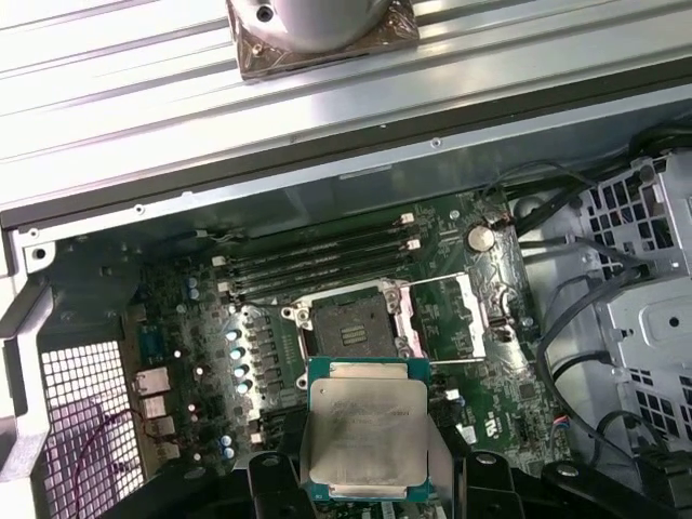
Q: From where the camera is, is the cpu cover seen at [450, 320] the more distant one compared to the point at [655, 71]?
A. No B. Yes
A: B.
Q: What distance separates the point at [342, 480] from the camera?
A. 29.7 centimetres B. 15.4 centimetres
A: B.
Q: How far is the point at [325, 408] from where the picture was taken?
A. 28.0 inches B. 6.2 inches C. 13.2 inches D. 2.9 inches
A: B.
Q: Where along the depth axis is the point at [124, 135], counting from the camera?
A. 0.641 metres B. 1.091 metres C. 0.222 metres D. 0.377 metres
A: D.
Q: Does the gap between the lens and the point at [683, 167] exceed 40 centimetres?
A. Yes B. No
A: B.
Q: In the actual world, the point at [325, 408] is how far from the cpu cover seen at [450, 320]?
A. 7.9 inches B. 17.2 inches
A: A.
